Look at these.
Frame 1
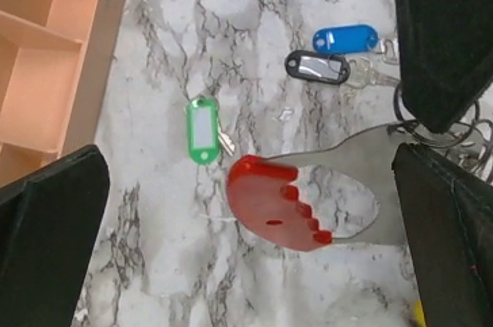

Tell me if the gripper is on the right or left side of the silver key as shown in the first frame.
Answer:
left
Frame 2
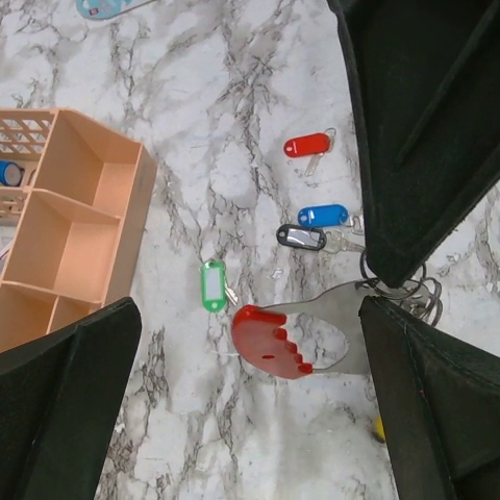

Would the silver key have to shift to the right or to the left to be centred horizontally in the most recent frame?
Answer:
left
